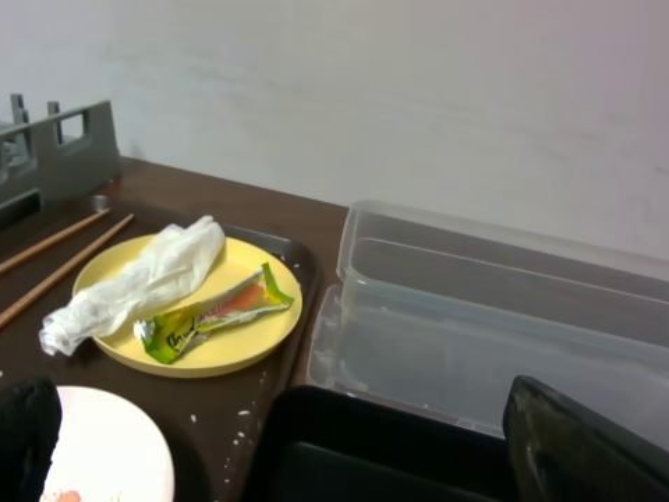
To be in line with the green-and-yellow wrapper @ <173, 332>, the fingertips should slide 0.08 metres left.
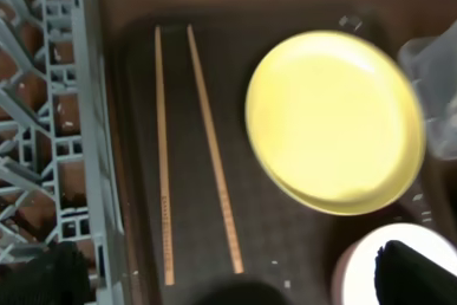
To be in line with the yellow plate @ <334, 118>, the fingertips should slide 0.11 metres right.
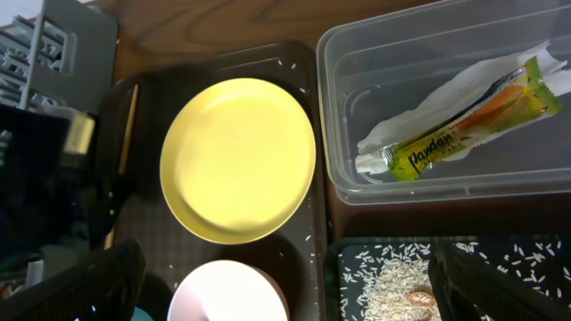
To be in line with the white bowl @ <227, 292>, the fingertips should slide 0.06 metres left.
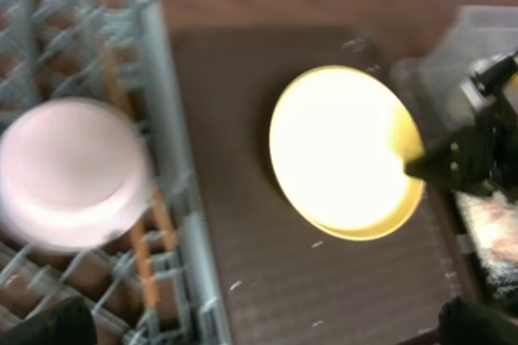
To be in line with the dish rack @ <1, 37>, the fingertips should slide 0.25 metres left.
